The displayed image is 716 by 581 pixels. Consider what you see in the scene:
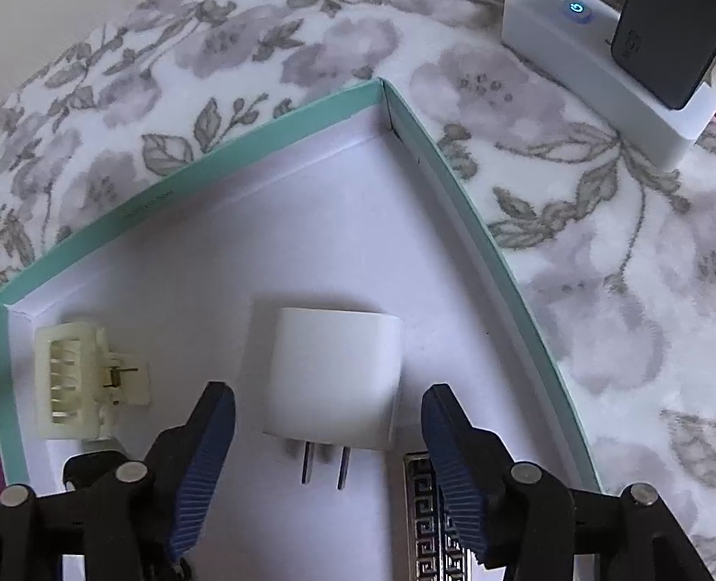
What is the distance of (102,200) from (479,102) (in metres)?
0.209

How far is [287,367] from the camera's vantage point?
12.9 cm

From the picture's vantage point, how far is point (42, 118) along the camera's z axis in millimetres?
248

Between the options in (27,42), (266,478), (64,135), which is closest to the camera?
(266,478)

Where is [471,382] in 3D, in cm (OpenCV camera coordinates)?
(4.1, 3.3, 14.5)

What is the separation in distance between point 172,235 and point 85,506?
0.144 metres

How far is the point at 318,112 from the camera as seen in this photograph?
16.1 cm

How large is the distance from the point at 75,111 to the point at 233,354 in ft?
0.768

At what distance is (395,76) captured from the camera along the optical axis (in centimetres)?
19.3

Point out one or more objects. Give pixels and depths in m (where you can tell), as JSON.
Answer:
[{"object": "white plug adapter", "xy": [331, 373], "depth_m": 0.127}, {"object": "white power strip", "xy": [603, 71], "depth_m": 0.147}, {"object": "black charger", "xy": [672, 24]}, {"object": "shallow teal-rimmed white box", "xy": [194, 188], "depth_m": 0.171}]

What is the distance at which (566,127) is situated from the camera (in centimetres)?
16.9

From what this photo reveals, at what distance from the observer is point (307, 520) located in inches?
5.47

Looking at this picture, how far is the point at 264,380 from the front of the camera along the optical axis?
0.158 metres

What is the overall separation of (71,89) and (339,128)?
247 mm

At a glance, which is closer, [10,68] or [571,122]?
[571,122]

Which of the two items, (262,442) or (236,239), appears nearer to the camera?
(262,442)

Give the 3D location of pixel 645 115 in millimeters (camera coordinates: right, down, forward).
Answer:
(129, -75, 143)

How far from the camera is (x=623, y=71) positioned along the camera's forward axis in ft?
0.465
